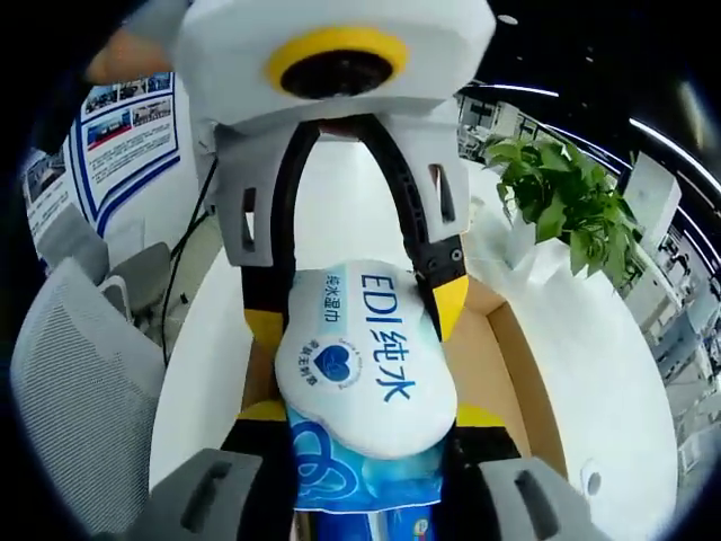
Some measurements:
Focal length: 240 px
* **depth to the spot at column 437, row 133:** 7 cm
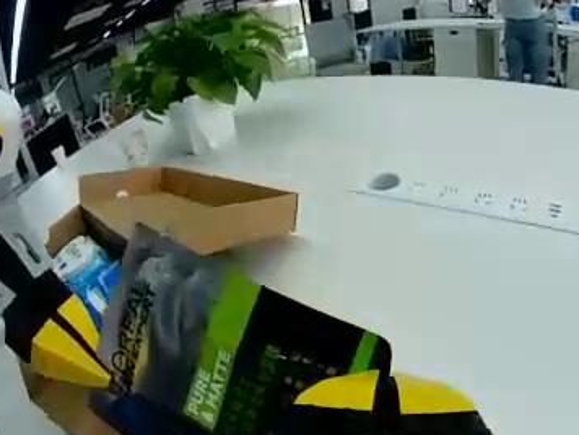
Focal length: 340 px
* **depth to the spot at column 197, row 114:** 67 cm
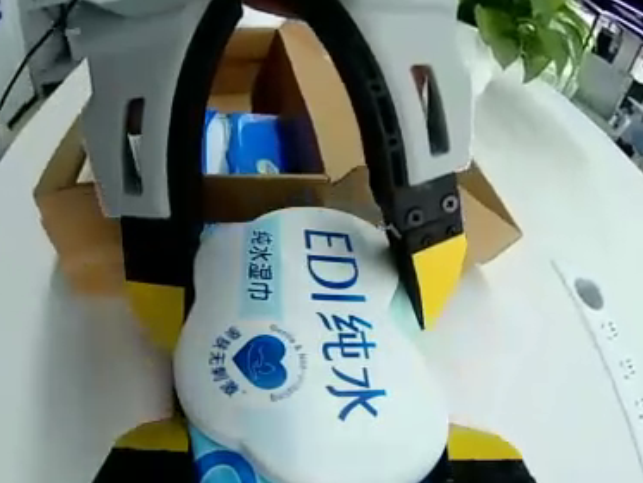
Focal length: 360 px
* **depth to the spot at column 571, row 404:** 20 cm
